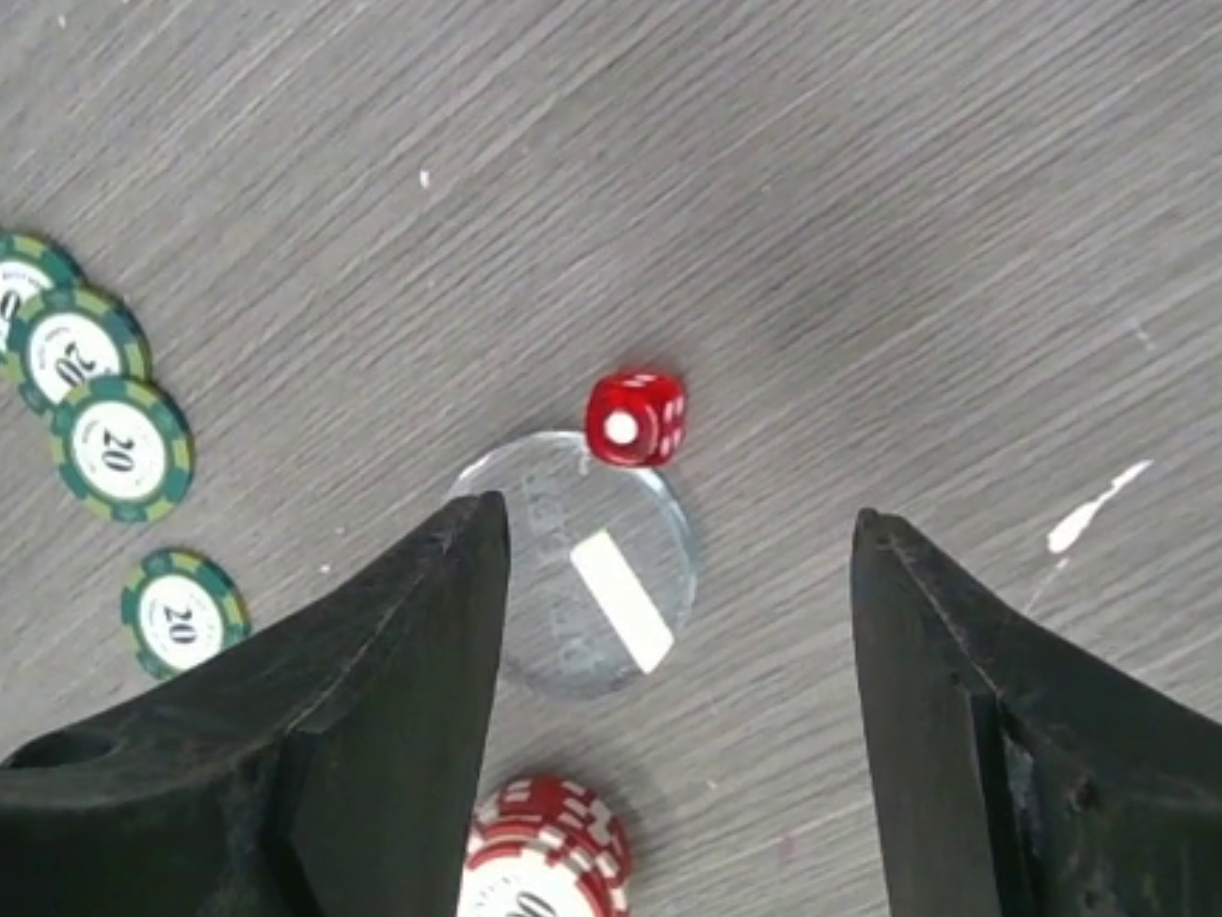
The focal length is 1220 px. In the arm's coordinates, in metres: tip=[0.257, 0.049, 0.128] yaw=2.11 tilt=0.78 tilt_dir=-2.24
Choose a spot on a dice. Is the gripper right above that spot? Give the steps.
Dice: at (633, 399)
Spot straight below the gripper: (866, 392)
Offset right in the picture: about -0.046 m
Offset up in the picture: about -0.001 m
Picture right, in the arm's axes = (cos(yaw), sin(yaw)) = (cos(2.11), sin(2.11)) = (-0.513, 0.858)
Picture up, in the arm's axes = (-sin(yaw), cos(yaw)) = (-0.858, -0.513)
Move = offset right * picture right + offset up * picture up = -0.046 * (-0.513, 0.858) + (-0.001) * (-0.858, -0.513) = (0.024, -0.039) m
Target = tip + move = (0.257, 0.049) + (0.024, -0.039) = (0.281, 0.010) m
Distance to move = sqrt(0.024^2 + (-0.039)^2) = 0.046 m
Lined up (within 0.02 m)? 0.046 >= 0.02, so no
